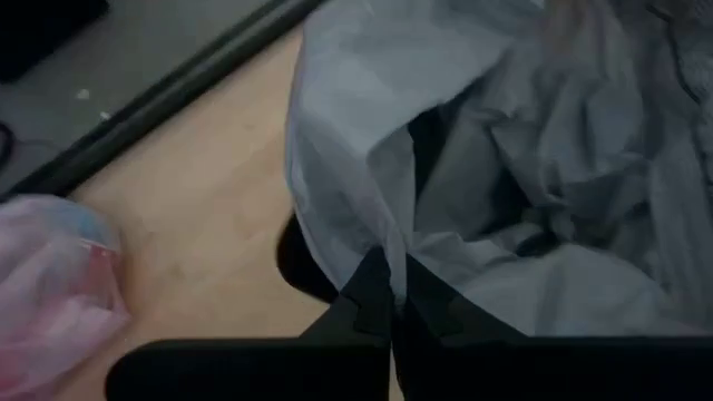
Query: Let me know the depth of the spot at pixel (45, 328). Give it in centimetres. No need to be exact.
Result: 33
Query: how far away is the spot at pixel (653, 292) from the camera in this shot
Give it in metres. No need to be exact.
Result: 0.17
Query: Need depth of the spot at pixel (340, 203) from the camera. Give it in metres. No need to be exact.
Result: 0.12
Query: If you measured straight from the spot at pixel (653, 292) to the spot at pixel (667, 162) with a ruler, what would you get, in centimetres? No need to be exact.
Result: 6
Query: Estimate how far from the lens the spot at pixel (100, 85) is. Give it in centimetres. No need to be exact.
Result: 164
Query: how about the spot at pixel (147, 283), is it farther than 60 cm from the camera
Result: No.
